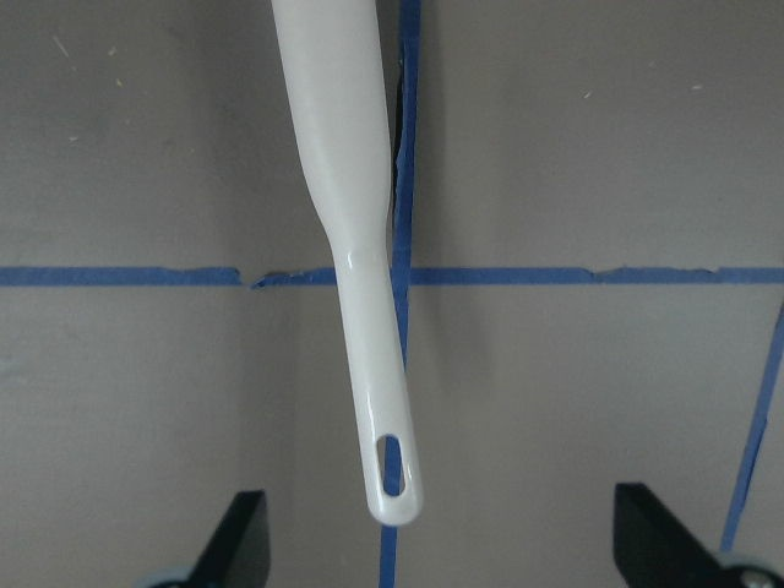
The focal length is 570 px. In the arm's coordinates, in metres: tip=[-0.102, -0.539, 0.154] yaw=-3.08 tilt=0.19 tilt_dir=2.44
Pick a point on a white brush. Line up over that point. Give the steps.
White brush: at (349, 221)
Spot straight below the gripper: (398, 392)
Gap right in the image ~ -0.017 m
Gap up in the image ~ 0.070 m
Image right, in the arm's axes = (cos(yaw), sin(yaw)) = (cos(-3.08), sin(-3.08)) = (-0.998, -0.062)
Image up, in the arm's axes = (-sin(yaw), cos(yaw)) = (0.062, -0.998)
Move = gap right * image right + gap up * image up = -0.017 * (-0.998, -0.062) + 0.070 * (0.062, -0.998) = (0.021, -0.069) m
Goal = tip + move = (-0.102, -0.539) + (0.021, -0.069) = (-0.081, -0.608) m
Distance to move = sqrt(0.021**2 + (-0.069)**2) = 0.072 m
Already lined up (within 0.02 m)? 0.072 >= 0.02, so no
